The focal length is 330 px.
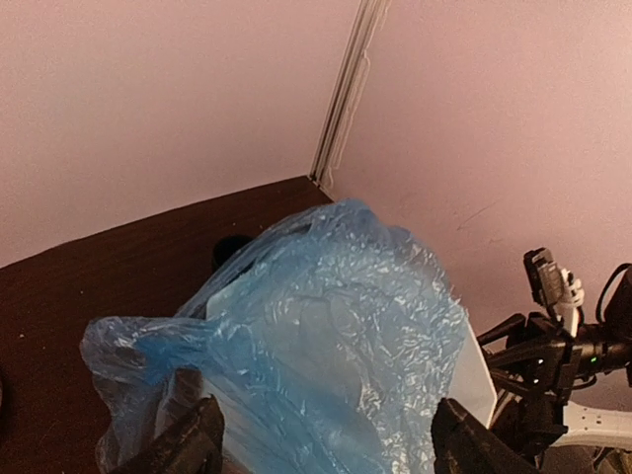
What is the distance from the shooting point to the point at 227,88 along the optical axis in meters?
0.57

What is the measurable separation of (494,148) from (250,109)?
19.36 inches

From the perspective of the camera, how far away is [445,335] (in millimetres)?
241

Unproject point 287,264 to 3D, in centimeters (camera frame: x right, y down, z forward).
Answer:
(-2.5, 1.2, 23.1)

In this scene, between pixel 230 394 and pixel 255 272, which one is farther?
pixel 255 272

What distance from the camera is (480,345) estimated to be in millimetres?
314

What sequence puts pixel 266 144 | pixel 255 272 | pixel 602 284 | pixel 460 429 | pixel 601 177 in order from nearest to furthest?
pixel 460 429, pixel 255 272, pixel 601 177, pixel 602 284, pixel 266 144

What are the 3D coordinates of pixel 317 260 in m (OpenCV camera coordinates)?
(-0.005, 0.009, 0.235)

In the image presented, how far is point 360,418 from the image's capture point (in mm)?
186

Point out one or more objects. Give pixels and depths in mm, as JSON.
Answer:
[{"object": "crinkled bag", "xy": [336, 306], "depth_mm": 221}]

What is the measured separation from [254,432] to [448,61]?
2.174 ft

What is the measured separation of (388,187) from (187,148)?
460mm

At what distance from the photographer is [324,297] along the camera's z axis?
0.730ft

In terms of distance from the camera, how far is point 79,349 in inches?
15.96

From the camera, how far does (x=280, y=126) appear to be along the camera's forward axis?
2.395 ft

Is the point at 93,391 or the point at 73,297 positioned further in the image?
the point at 73,297

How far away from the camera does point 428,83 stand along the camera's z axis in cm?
60.0

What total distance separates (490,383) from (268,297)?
182 millimetres
